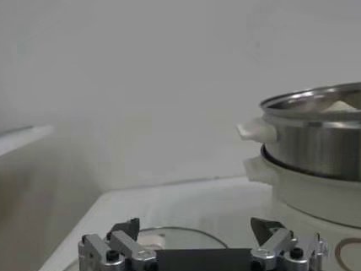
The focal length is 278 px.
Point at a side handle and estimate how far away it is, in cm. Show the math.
Position in the image: (255, 131)
Edges: (239, 133), (274, 128)
Apparent span = sqrt((274 - 239)**2 + (133 - 128)**2) = 35 px
Real span ~ 4.6 cm
Distance = focal length * real span / apparent span = 278 * 4.6 / 35 = 36.5 cm
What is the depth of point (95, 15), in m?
0.651
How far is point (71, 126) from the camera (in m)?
0.735
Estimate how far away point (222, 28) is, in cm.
64.2
